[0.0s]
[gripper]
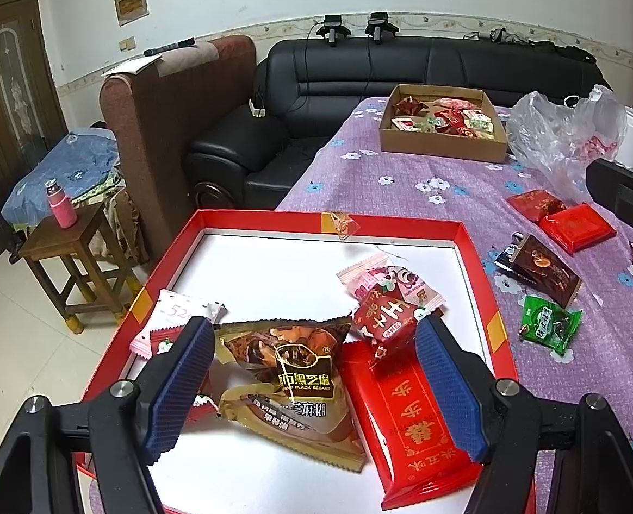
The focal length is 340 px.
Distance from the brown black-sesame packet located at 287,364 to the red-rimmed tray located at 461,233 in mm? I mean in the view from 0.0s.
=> 206 mm.
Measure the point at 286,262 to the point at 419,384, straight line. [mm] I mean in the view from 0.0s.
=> 162 mm.
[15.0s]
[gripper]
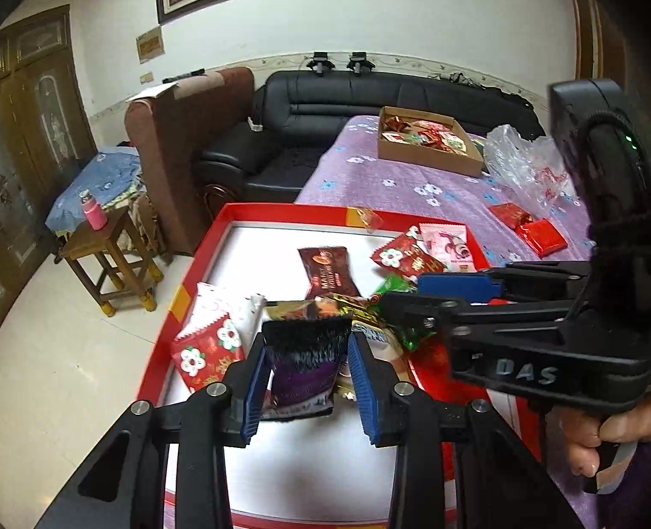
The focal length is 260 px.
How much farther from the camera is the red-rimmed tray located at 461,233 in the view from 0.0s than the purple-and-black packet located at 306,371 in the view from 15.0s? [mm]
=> 173 mm.
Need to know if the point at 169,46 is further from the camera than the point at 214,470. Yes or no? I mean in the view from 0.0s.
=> Yes.
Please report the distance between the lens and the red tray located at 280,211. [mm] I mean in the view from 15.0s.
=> 260 mm.
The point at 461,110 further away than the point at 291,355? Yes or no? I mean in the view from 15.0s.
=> Yes.
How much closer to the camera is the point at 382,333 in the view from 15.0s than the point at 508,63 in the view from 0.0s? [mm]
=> 1038 mm.
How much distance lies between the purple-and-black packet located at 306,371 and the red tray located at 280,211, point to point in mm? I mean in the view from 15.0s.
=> 183 mm.
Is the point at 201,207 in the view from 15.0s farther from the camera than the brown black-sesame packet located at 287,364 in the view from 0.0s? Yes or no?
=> Yes.
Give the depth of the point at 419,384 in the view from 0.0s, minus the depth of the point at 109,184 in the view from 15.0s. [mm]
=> -1113 mm.
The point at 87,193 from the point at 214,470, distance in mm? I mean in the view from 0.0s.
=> 1652 mm.
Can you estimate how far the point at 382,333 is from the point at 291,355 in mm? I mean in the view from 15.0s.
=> 56 mm.
